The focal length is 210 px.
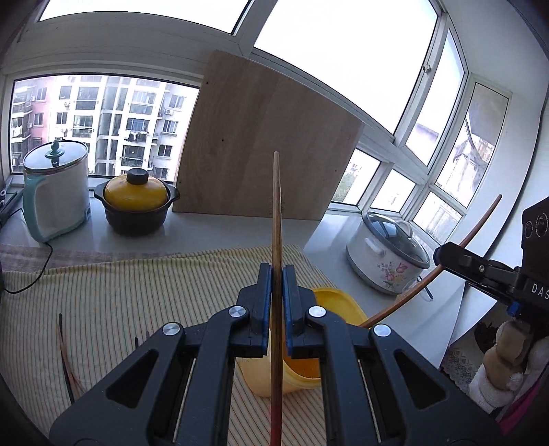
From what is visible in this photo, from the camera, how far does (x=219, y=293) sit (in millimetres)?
357

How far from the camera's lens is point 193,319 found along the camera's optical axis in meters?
0.290

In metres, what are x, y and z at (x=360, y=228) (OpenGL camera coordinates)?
(0.253, -0.034, -0.596)

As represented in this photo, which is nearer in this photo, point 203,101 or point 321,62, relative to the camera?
point 203,101

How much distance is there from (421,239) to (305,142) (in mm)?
1403

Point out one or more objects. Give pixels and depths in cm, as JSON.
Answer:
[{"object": "yellow container", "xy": [338, 302], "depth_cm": 27.1}, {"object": "striped cloth", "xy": [137, 292], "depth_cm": 27.9}]

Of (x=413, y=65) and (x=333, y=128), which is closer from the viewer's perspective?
(x=333, y=128)

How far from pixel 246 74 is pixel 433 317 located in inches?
36.95

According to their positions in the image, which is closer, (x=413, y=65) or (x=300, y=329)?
(x=300, y=329)

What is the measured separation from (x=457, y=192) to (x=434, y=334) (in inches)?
53.70

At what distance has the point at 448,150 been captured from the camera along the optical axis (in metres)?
1.229

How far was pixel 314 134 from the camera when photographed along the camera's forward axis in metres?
0.588

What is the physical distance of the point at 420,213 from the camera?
1508mm

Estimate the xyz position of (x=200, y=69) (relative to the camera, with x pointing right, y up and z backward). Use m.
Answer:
(-0.166, 0.329, -0.368)

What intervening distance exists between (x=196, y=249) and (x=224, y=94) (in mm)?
352

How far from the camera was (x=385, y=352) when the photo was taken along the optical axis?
0.172 feet

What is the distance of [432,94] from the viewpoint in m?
0.887

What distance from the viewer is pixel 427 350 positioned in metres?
0.387
